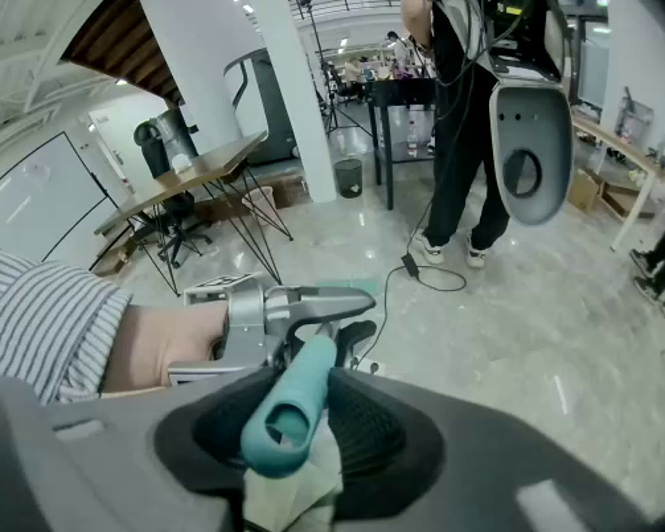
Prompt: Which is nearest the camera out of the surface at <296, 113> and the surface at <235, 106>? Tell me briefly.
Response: the surface at <296, 113>

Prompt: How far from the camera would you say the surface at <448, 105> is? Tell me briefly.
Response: Roughly 0.61 m.

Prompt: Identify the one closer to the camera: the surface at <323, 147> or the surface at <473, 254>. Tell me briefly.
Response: The surface at <473, 254>, by the look of it.

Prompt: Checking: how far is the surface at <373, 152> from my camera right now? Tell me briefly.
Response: Depth: 1.62 m.

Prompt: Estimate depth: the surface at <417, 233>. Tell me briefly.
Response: About 1.20 m from the camera.

